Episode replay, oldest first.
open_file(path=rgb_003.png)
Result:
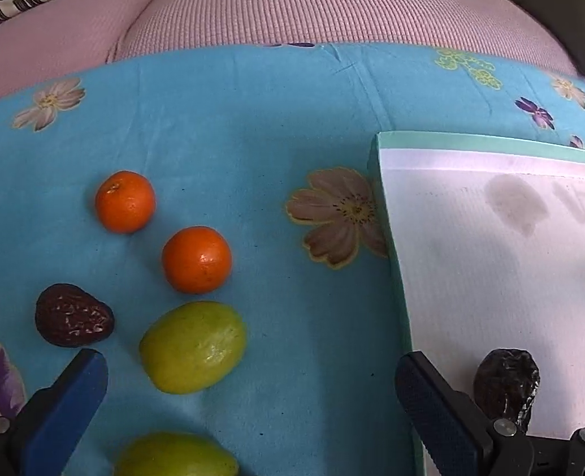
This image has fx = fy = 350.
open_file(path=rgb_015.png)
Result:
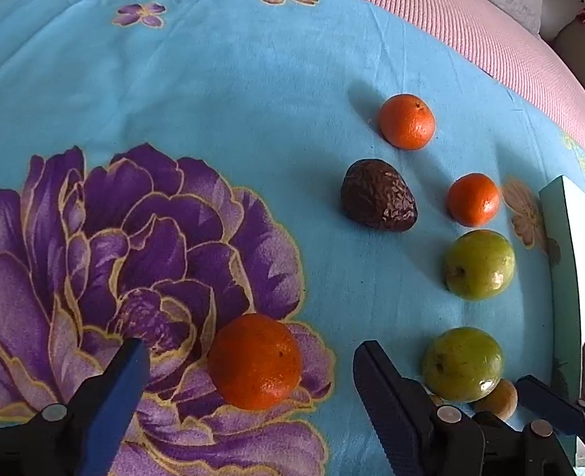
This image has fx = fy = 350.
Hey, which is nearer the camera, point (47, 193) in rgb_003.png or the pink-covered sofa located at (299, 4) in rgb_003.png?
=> Point (47, 193) in rgb_003.png.
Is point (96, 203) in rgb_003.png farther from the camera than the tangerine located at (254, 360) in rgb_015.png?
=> Yes.
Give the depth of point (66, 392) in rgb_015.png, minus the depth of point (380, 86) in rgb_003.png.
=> -16.8cm.
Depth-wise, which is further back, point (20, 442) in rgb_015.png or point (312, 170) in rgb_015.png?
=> Point (312, 170) in rgb_015.png.
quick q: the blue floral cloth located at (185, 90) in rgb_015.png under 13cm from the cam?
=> No.
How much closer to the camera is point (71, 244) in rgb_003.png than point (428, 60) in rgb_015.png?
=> 9.7cm.
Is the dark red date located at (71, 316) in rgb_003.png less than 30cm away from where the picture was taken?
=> Yes.
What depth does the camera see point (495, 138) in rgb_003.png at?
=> 20.0cm.
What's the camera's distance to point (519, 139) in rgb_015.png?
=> 28.9cm.
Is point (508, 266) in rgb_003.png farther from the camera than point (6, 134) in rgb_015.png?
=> Yes.
